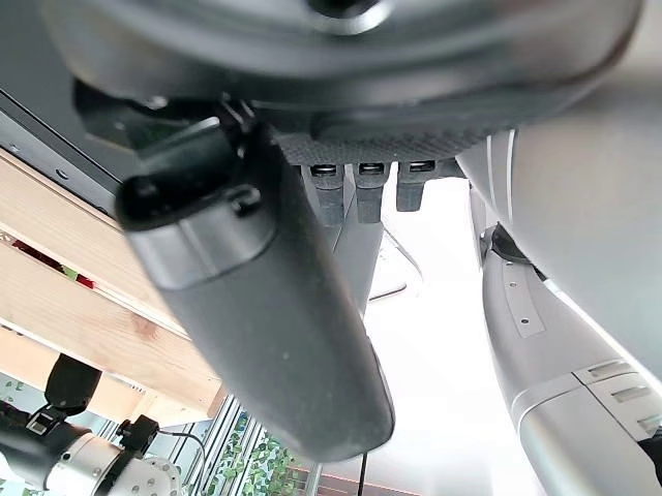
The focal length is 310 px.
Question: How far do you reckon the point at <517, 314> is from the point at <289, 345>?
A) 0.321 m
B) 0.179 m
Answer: A

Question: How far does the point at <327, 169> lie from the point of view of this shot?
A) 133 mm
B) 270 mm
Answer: A

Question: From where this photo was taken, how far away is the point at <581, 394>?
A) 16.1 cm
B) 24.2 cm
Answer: B

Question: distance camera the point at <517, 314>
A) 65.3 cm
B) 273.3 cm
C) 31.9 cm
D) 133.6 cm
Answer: C

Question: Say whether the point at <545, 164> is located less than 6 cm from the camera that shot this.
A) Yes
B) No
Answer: B

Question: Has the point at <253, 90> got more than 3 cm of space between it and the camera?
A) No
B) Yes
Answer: B

